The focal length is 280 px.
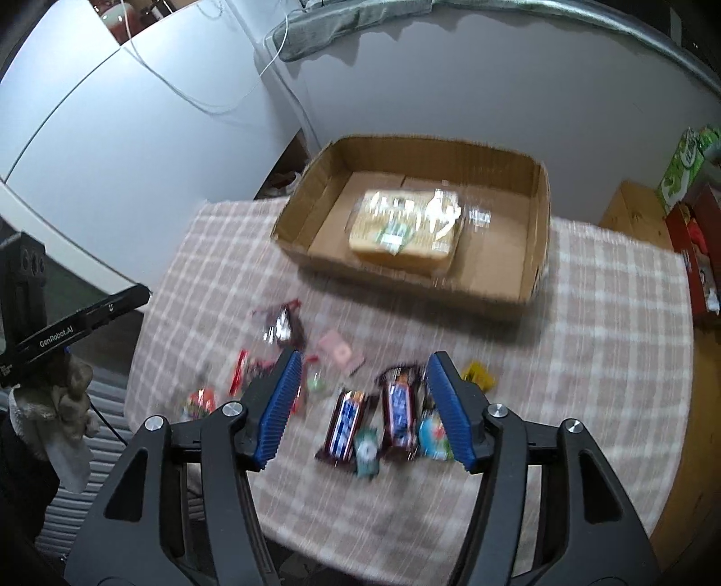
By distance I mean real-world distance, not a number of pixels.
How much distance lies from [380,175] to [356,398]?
0.273 m

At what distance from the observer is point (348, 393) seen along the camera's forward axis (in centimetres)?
23.0

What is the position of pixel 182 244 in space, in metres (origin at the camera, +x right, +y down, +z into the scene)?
(-0.340, -0.077, 0.447)

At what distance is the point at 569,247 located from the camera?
0.236m

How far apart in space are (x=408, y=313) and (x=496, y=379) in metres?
0.106

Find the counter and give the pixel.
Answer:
(608, 315)

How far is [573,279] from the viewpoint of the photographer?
0.729 feet

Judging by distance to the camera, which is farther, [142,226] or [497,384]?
[142,226]

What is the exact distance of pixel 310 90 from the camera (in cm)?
61.3

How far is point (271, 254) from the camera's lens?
13.99 inches

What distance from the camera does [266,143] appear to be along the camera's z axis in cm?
64.2

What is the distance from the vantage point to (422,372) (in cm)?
23.2

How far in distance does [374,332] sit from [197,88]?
0.601m

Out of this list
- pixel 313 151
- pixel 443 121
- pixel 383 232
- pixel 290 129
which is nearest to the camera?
pixel 383 232

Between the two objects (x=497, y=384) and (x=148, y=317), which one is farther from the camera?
(x=148, y=317)

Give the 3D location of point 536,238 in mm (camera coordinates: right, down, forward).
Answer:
(167, -45, 226)

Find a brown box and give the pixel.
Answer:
(538,211)

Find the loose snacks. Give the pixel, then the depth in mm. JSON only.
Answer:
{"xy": [347, 419], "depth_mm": 217}

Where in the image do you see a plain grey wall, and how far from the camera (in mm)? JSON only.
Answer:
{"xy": [450, 81], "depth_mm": 485}

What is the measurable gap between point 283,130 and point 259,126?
99 millimetres

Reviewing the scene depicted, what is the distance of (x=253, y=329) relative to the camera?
313mm
